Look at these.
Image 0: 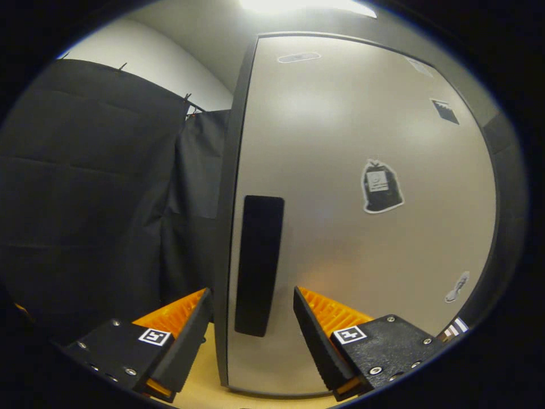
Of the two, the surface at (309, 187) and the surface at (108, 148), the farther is the surface at (108, 148).
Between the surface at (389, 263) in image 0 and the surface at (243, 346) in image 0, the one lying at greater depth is the surface at (243, 346) in image 0.
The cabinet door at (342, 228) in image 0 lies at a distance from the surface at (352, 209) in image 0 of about 23 millimeters.
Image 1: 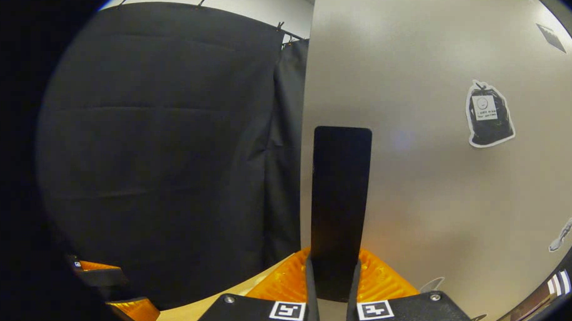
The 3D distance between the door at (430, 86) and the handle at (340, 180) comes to 118 millimeters.
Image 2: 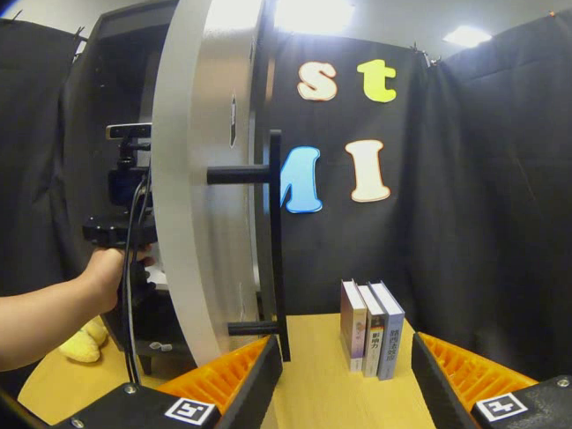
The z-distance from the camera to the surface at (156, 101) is 95 millimeters.
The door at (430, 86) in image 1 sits 121 millimeters from the camera.
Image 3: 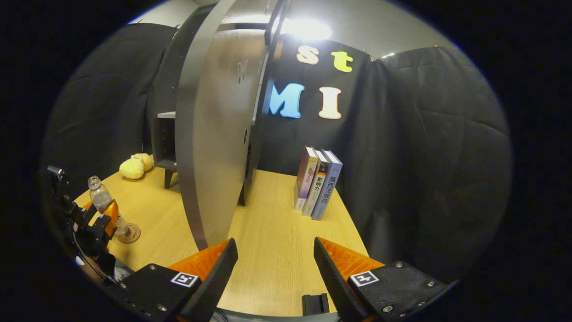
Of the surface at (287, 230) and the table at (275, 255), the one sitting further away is the surface at (287, 230).
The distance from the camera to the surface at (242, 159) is 378 millimeters.
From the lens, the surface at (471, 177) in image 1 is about 108 millimeters away.
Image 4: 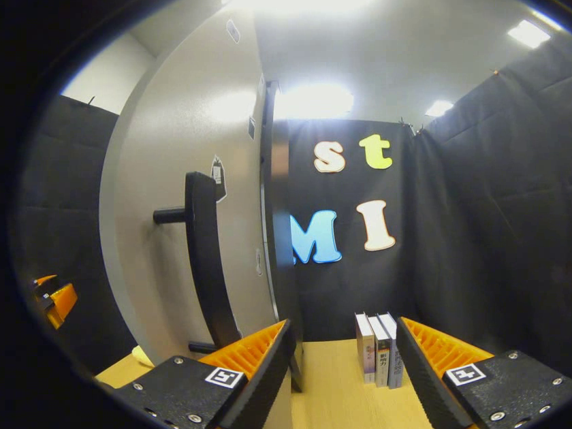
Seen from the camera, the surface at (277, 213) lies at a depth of 485 millimeters.
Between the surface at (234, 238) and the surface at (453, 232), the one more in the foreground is the surface at (234, 238).
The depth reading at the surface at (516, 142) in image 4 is 402 millimeters.
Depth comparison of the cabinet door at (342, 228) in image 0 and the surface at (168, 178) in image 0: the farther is the surface at (168, 178) in image 0.
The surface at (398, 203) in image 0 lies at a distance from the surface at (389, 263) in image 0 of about 71 millimeters.
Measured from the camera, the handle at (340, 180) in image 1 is 115 millimeters away.
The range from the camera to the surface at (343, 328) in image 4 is 846 millimeters.
